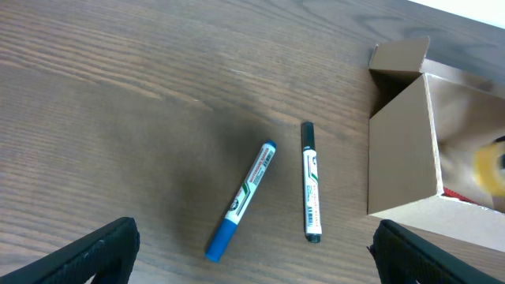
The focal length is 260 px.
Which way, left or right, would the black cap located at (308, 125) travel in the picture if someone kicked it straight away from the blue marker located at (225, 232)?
right
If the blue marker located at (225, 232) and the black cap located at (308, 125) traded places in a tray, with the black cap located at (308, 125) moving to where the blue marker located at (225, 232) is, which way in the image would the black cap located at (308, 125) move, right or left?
left
